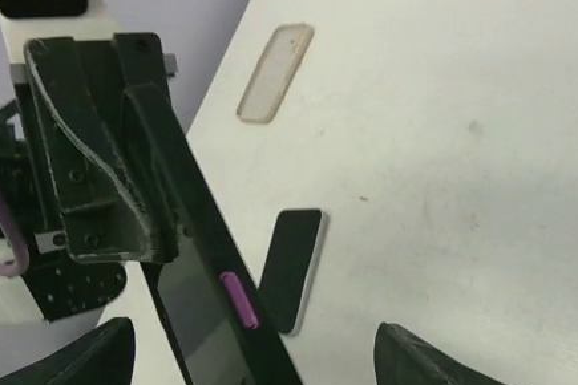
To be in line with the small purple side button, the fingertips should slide 0.3 cm to the left.
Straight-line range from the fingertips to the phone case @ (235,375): 1.6 cm.
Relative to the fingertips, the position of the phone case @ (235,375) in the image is lower.
